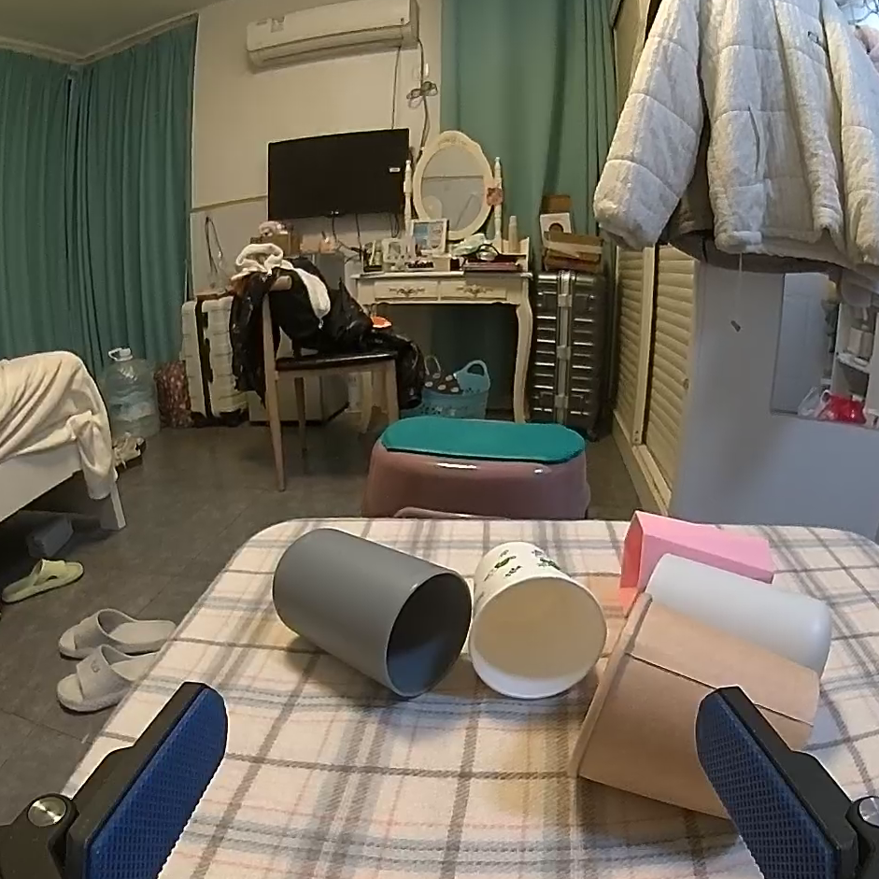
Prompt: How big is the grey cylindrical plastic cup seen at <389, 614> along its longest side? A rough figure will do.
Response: Around 12 centimetres long.

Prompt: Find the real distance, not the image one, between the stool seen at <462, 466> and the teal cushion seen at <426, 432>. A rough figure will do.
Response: The distance is about 14 centimetres.

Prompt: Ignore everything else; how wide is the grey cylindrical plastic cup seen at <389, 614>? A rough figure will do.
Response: I'd put it at 7 centimetres.

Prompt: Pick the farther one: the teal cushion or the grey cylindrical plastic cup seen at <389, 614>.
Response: The teal cushion is deeper.

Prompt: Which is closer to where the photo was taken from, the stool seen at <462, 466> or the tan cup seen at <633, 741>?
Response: It looks like the tan cup is nearer.

